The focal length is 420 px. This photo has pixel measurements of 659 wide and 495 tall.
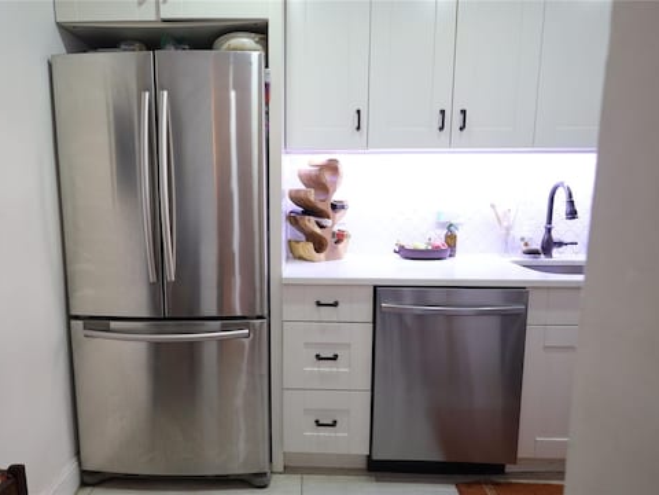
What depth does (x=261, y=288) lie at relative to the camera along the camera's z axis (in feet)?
5.57

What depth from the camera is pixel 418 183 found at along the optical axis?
7.52ft

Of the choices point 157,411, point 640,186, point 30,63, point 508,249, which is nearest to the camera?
point 640,186

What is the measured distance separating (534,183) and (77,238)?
7.25 feet

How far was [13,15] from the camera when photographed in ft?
4.19

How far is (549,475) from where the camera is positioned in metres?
2.00

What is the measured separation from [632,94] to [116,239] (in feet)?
5.38

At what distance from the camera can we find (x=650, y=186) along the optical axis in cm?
35

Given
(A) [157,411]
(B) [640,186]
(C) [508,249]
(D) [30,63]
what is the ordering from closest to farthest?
(B) [640,186], (D) [30,63], (A) [157,411], (C) [508,249]

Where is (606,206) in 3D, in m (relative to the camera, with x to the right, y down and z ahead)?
(0.25, -0.04, 0.40)

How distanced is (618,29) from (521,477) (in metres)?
2.09

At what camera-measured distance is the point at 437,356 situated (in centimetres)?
179

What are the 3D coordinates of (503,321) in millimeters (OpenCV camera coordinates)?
(702, 300, 1787)

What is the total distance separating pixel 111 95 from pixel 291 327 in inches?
45.4

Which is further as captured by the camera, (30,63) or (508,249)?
(508,249)

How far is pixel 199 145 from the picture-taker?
5.12 feet

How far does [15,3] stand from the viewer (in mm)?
1292

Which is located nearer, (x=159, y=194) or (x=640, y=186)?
(x=640, y=186)

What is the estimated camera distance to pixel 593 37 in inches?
76.1

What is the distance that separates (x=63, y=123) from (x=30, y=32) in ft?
1.02

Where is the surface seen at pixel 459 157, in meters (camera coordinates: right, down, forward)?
(0.67, -0.47, 2.28)

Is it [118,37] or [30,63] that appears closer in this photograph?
[30,63]

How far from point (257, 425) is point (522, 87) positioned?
188 centimetres
